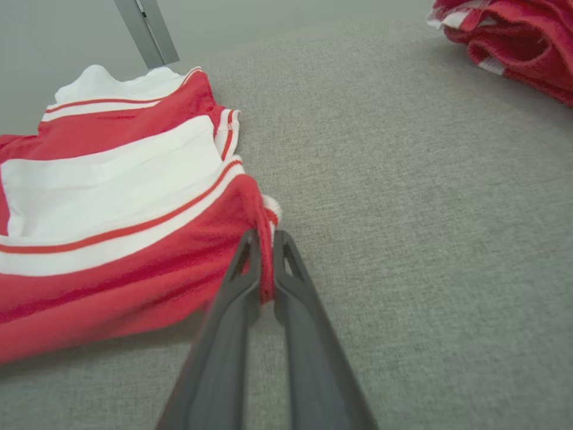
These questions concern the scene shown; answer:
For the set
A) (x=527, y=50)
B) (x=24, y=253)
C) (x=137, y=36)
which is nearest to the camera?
(x=24, y=253)

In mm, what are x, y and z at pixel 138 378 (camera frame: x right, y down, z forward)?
(-63, 70, 120)

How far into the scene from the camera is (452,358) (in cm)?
11.2

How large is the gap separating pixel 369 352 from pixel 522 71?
0.187m

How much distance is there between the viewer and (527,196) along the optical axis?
0.148 metres

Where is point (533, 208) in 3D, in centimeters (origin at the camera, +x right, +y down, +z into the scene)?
(11.2, -0.3, 14.3)

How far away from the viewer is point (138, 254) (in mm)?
131

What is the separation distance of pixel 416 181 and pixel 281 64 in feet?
0.597

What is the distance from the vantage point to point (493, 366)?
108 millimetres

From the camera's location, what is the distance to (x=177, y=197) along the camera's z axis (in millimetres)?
154

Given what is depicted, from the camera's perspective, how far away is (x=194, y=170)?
17.2cm

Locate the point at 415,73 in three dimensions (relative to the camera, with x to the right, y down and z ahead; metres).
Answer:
(0.095, -0.106, 0.227)

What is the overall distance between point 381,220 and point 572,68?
4.99 inches

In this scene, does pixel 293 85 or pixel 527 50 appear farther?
pixel 293 85

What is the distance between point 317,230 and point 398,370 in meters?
0.067

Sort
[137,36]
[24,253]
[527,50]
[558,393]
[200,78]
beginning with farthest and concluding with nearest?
1. [137,36]
2. [200,78]
3. [527,50]
4. [24,253]
5. [558,393]

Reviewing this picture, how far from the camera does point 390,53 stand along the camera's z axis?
0.254m

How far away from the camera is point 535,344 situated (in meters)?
0.110

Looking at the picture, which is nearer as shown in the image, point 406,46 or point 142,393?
point 142,393

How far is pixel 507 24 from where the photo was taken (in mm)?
186

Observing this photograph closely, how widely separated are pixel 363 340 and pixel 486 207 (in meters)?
0.087

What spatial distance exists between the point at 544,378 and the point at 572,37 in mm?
168

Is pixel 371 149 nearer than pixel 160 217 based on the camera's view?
No
